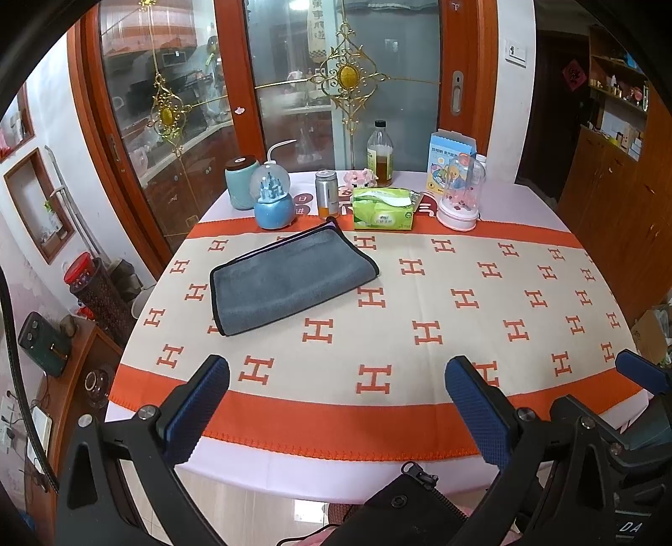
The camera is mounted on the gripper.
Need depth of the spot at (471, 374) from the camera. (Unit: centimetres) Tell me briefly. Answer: Close to 9.2 centimetres.
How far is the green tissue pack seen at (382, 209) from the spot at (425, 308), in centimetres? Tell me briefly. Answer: The distance is about 23.7 centimetres.
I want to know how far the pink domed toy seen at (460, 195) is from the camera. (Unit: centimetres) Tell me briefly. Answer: Roughly 52.9 centimetres from the viewpoint.
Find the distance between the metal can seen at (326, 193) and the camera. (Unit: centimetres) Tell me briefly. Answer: That's 57.1 centimetres.
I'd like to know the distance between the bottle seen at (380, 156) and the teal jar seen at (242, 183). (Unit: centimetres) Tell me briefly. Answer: It's about 38.8 centimetres.
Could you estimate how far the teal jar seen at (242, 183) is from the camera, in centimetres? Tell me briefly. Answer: Looks like 62.2 centimetres.
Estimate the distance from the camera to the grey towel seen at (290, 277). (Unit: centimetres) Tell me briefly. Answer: About 47.2 centimetres from the camera.
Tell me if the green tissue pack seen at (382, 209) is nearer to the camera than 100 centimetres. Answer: yes
